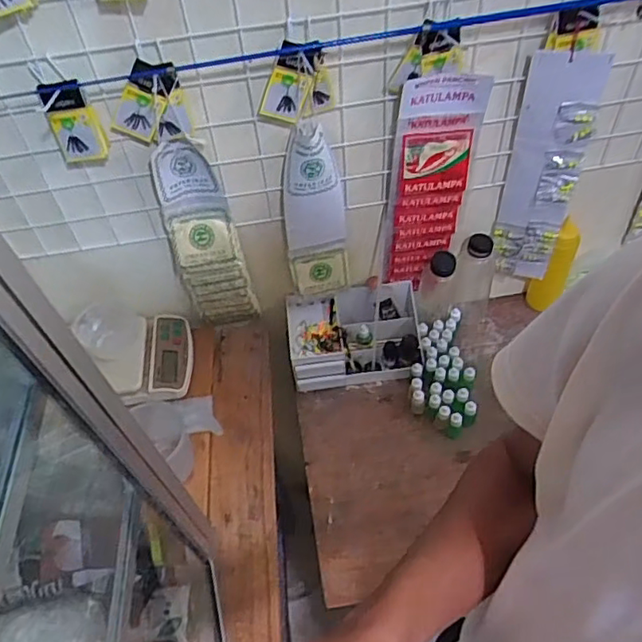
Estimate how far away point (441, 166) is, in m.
0.830
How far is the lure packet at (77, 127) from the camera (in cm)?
72.1
